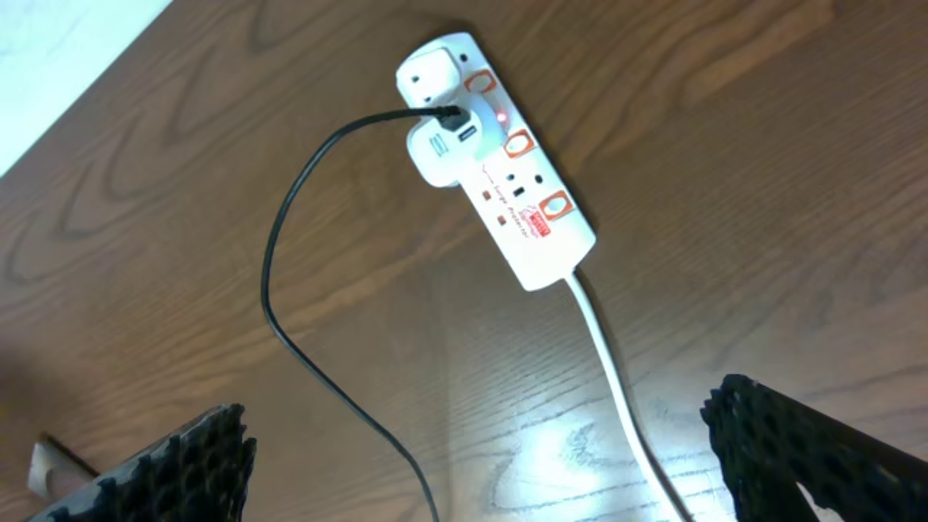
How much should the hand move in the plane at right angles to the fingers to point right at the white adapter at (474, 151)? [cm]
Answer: 0.9 cm to the right; 0.2 cm up
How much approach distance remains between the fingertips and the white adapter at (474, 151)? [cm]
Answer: 26.0 cm
